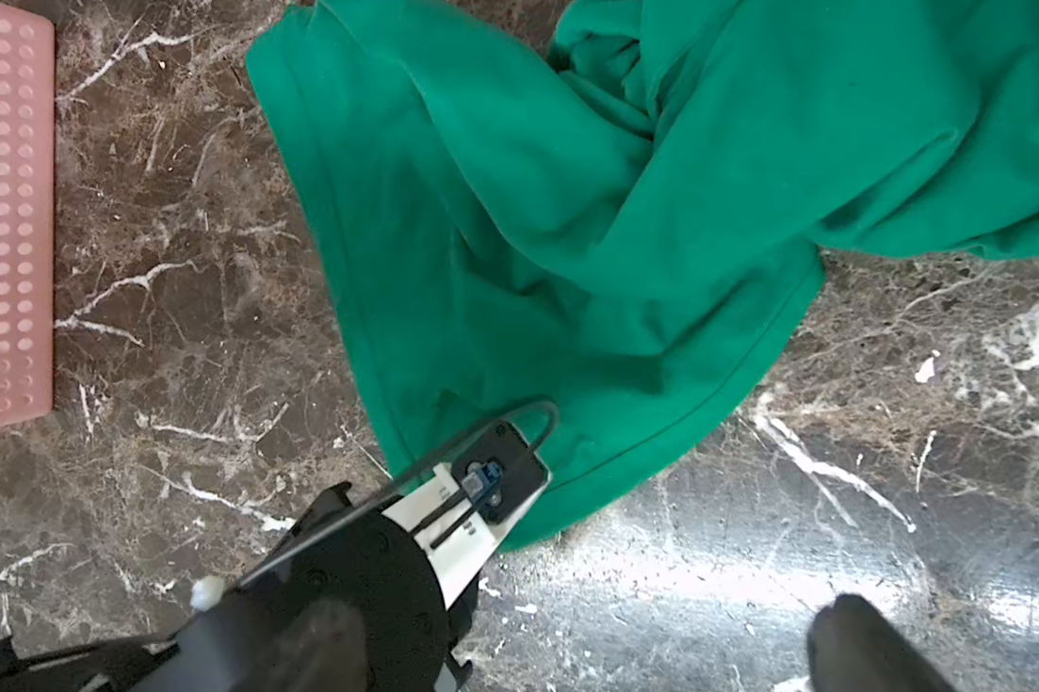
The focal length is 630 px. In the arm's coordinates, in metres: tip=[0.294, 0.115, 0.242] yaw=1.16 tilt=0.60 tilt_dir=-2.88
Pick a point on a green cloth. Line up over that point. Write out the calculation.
Green cloth: at (843, 69)
Going straight down, the gripper lands at: (774, 381)
Gap right in the picture: about 0.030 m
Gap up in the picture: about 0.121 m
Picture right, in the arm's axes = (cos(yaw), sin(yaw)) = (cos(1.16), sin(1.16)) = (0.399, 0.917)
Picture up, in the arm's axes = (-sin(yaw), cos(yaw)) = (-0.917, 0.399)
Move = gap right * picture right + gap up * picture up = 0.030 * (0.399, 0.917) + 0.121 * (-0.917, 0.399) = (-0.099, 0.076) m
Target = tip + move = (0.294, 0.115) + (-0.099, 0.076) = (0.195, 0.191) m
Length of the move = sqrt((-0.099)^2 + 0.076^2) = 0.125 m
Lined up already (within 0.02 m)? 0.125 >= 0.02, so no
